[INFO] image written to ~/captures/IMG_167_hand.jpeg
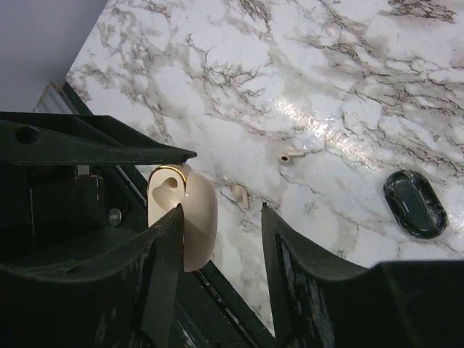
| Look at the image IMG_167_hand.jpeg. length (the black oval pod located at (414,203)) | 66 mm. |
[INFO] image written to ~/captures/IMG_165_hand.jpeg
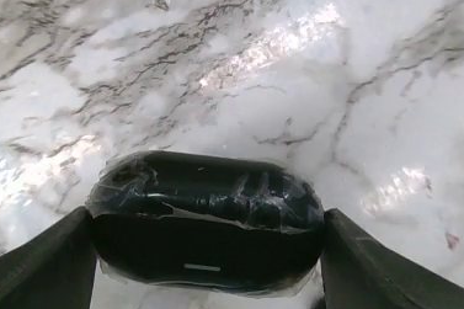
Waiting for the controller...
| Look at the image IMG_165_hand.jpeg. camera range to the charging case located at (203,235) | 127 mm. |
